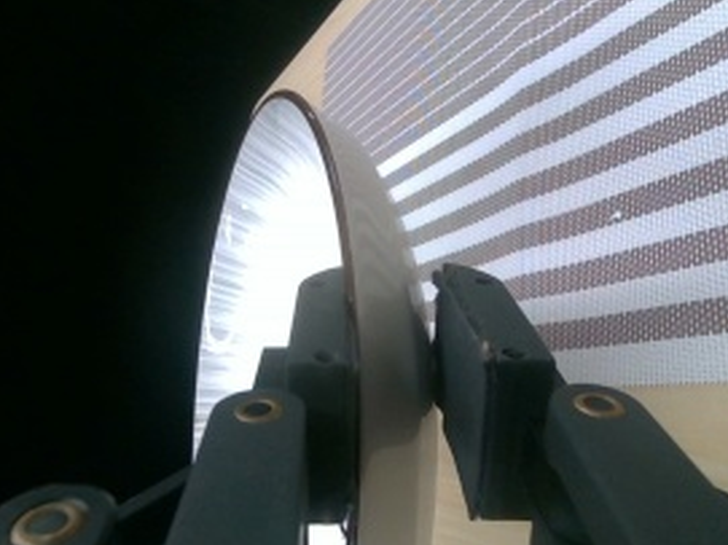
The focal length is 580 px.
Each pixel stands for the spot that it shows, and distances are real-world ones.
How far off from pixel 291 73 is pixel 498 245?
0.372 meters

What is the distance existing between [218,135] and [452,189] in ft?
4.007

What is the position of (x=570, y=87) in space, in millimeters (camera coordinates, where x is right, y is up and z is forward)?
(89, 80, 254)

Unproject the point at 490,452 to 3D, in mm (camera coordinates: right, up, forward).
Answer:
(17, -24, 77)

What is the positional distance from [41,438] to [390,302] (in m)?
1.238

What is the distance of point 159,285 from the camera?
4.248 feet

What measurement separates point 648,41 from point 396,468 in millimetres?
209

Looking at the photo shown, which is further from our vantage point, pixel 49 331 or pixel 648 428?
pixel 49 331

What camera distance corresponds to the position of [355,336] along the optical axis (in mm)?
86

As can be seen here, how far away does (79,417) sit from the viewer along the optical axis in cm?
115.4

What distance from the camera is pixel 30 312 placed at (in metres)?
1.140

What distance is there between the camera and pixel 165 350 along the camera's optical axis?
4.192ft

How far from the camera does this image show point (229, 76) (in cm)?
145.8

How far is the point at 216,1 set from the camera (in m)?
1.339

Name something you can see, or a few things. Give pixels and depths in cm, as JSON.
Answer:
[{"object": "plate", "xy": [366, 299], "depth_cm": 9.0}]

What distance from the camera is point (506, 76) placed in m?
0.292

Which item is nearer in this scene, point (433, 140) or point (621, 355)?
point (621, 355)

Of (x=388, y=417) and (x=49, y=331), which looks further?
(x=49, y=331)
